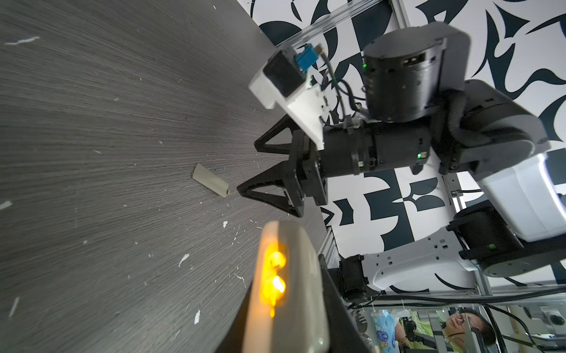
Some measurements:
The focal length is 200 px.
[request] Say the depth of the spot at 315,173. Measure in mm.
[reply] 191
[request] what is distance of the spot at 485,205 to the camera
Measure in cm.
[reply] 34.3
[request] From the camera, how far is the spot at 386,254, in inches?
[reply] 17.3
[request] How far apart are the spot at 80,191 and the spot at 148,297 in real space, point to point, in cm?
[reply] 10.3
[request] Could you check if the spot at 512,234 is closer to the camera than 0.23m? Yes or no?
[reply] no
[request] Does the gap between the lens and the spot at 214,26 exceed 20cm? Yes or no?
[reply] yes
